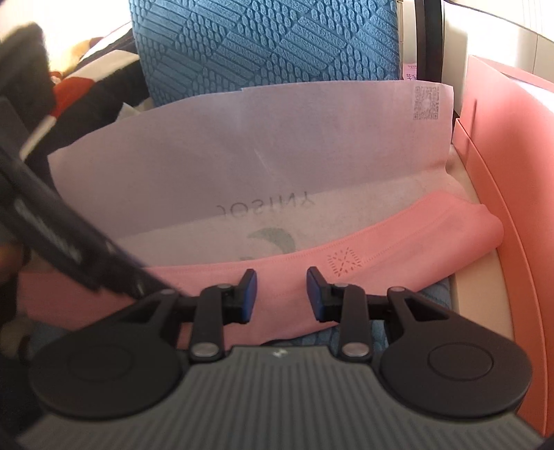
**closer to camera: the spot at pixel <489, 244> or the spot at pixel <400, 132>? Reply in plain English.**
Looks like the spot at pixel <489, 244>.

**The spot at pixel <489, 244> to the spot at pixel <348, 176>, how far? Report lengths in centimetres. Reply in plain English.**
About 13.3 cm, straight-line.

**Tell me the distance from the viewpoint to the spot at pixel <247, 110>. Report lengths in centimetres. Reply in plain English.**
That's 18.9 cm.

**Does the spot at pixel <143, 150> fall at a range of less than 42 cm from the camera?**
Yes.

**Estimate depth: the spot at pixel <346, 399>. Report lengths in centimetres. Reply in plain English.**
Roughly 3.9 cm from the viewpoint.

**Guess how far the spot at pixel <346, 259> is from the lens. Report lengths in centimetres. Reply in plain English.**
Roughly 17.5 cm from the viewpoint.

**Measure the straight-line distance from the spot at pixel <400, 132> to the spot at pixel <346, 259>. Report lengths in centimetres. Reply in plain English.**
~12.4 cm

